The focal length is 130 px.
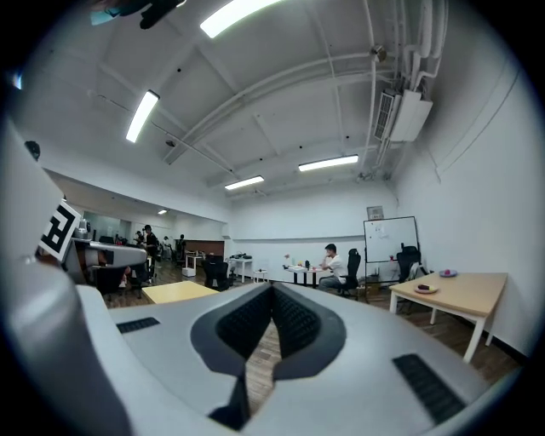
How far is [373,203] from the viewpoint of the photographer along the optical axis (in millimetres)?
3188

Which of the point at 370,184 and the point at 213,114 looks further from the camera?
the point at 370,184

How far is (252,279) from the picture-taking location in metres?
4.48

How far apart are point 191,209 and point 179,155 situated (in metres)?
1.75

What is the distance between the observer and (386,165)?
272.4cm

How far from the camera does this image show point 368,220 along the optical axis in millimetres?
2504

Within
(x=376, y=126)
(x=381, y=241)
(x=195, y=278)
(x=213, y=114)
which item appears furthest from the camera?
(x=195, y=278)

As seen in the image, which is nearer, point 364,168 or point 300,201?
point 364,168

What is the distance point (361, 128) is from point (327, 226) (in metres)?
2.74

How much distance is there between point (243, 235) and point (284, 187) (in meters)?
2.47

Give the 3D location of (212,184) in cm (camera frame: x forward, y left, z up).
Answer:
(433.6, 228.5, 126.4)

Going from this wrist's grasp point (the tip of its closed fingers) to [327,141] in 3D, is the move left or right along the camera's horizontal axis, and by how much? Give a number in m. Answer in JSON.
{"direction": "right", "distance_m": 1.230}

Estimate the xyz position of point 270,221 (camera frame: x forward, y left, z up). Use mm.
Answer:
(4598, 162, -110)

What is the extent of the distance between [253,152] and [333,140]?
199.3 cm

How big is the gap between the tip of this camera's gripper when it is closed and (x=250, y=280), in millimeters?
4839

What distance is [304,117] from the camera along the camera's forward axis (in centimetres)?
204.7

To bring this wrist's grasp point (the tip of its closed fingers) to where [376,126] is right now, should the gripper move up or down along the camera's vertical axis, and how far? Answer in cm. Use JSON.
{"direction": "up", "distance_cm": 159.0}

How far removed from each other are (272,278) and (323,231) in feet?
7.75

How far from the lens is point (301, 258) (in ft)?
13.08

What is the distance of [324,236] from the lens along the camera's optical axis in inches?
146.38

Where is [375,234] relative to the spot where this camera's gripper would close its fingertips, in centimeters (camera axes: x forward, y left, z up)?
(227.8, -220.6, -29.4)

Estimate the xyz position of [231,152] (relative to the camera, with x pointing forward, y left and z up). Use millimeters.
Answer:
(3088, 1161, 1756)

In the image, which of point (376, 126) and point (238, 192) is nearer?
point (376, 126)

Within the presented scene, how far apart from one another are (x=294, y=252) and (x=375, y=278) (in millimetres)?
2468

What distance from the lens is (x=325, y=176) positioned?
11.536 ft

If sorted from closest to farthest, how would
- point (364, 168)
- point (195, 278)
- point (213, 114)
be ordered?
1. point (213, 114)
2. point (364, 168)
3. point (195, 278)

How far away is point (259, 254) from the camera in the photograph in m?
4.68
